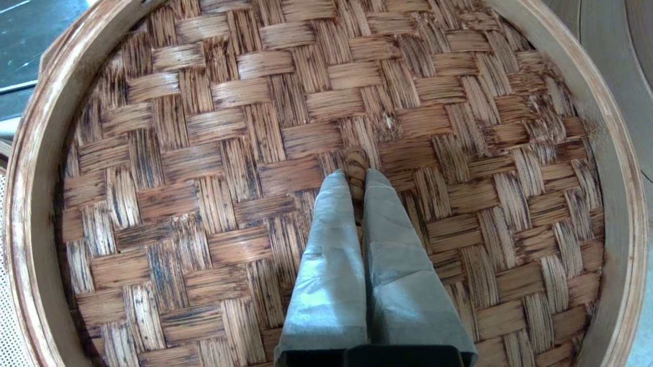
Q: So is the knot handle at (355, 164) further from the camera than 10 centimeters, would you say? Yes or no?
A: yes
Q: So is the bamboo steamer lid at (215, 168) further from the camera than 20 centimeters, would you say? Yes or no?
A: no
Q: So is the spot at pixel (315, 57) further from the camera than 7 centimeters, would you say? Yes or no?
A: yes
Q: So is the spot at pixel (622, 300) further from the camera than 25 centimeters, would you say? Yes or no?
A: no
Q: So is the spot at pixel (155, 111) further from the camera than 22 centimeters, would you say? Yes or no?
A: no
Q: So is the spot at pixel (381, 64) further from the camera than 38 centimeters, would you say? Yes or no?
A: no
